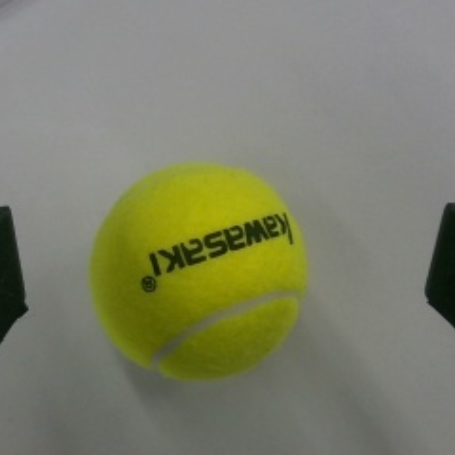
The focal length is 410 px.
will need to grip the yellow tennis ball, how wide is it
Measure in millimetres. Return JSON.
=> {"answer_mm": 61}
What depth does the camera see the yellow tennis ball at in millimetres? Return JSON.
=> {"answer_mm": 101}
